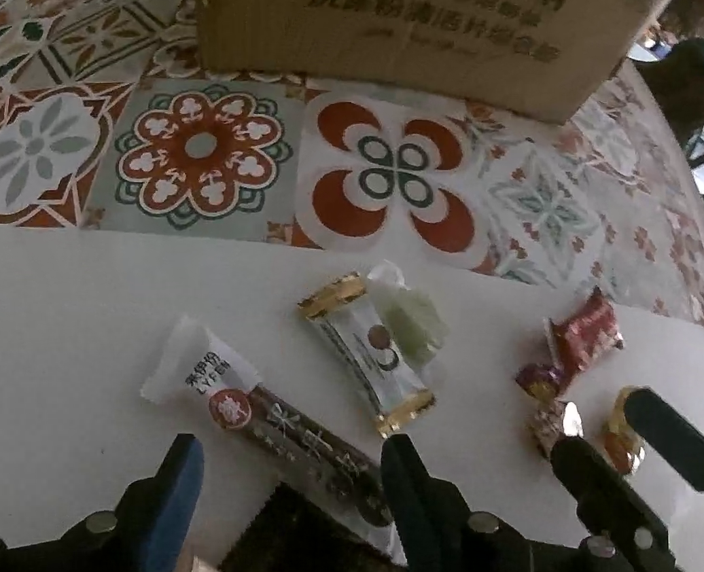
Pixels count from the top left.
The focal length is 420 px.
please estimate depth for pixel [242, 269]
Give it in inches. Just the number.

6.1

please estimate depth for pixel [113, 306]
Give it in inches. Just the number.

5.4

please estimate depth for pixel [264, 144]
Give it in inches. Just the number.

7.1

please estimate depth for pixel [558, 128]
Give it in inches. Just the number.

9.6

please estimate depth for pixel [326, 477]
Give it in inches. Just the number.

4.7

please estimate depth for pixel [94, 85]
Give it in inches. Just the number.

7.0

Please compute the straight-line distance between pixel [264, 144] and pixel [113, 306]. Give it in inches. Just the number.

3.8

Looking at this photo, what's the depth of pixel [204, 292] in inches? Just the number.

5.8

